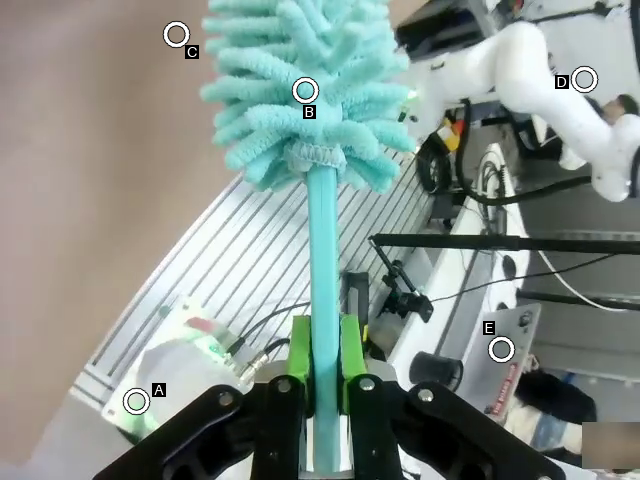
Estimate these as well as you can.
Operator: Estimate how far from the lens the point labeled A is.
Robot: 47.5cm
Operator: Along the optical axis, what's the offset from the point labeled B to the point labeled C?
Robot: 26.1cm
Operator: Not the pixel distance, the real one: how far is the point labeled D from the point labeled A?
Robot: 376.2cm
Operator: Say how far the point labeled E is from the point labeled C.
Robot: 100.4cm
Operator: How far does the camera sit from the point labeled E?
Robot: 88.4cm
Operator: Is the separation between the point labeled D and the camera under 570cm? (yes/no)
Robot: Yes
